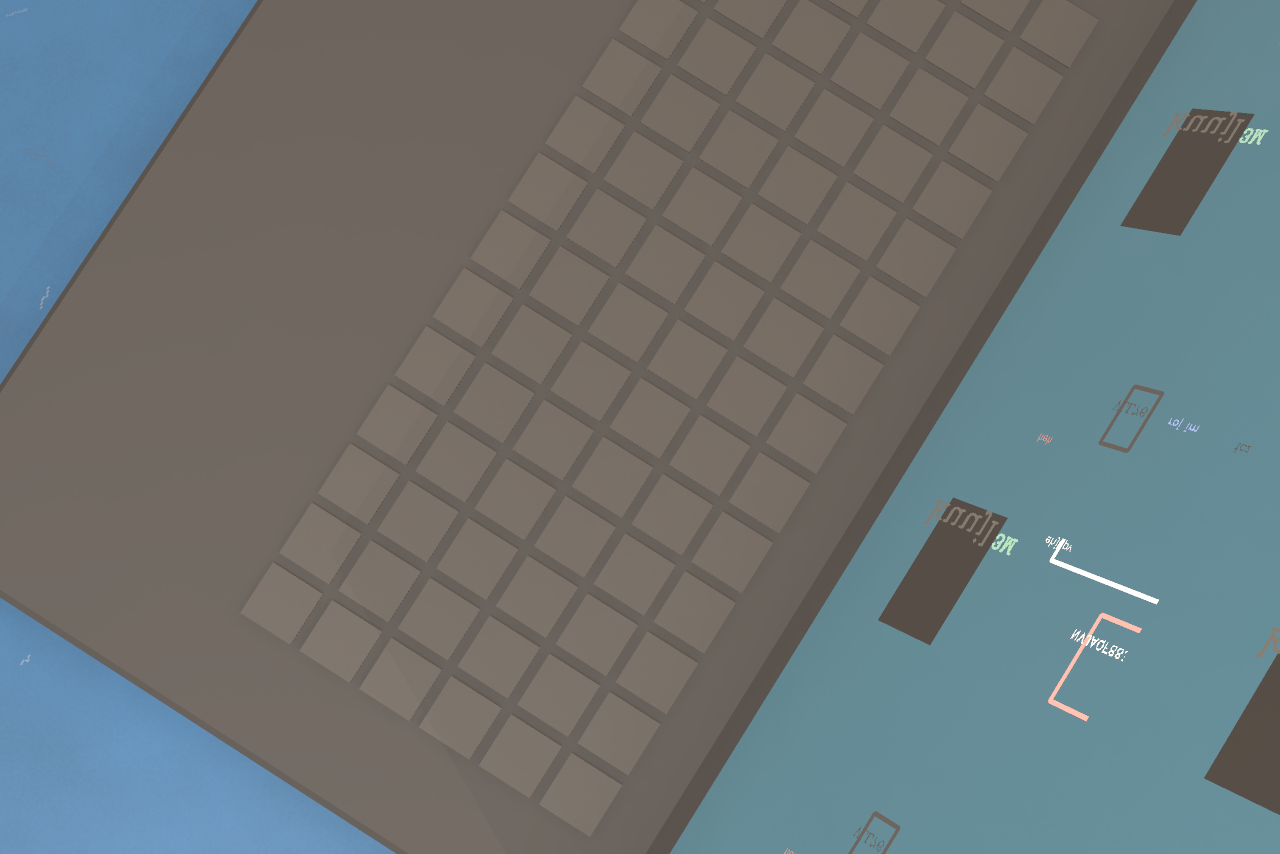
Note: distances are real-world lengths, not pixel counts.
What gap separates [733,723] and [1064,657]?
0.110 meters

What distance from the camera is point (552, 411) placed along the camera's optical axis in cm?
57.7

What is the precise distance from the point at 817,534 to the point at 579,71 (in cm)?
14.3

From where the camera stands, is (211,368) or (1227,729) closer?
(1227,729)

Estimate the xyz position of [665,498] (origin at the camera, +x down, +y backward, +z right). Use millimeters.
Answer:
(19, -574, 7)

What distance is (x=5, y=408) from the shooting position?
578mm

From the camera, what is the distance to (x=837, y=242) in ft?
1.908

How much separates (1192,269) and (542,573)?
186 mm

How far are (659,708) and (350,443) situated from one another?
110mm

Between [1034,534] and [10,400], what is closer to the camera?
[1034,534]

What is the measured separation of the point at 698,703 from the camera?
0.568 metres

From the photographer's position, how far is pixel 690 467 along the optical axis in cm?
57.5

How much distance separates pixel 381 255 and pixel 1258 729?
0.270 metres

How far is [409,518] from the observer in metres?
0.573

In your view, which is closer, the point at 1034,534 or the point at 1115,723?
the point at 1115,723

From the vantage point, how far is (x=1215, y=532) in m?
0.472

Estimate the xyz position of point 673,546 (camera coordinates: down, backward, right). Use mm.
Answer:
(32, -572, 9)

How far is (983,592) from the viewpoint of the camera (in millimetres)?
518

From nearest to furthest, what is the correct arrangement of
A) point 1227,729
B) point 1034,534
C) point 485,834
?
point 1227,729 → point 1034,534 → point 485,834

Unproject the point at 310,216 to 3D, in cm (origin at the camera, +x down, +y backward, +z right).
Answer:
(-5.8, -58.4, -9.0)

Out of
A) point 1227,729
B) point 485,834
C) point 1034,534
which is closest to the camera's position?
point 1227,729

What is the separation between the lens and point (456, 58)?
589mm

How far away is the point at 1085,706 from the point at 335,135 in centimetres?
25.8
